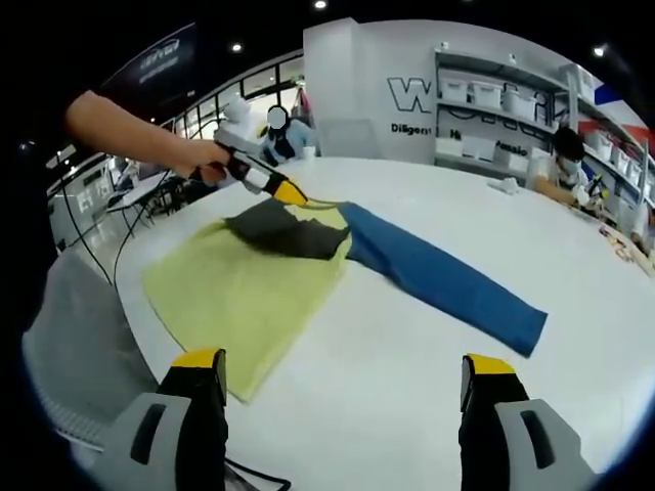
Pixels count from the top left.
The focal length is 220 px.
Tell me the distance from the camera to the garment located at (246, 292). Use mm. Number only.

267

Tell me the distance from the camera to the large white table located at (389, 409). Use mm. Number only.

141

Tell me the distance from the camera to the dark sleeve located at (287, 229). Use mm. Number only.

387

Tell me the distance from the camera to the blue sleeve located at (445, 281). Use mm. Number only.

262

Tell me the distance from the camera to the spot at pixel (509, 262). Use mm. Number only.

287

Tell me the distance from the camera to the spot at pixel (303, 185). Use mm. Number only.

677

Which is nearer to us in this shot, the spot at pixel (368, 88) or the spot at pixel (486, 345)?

spot at pixel (486, 345)

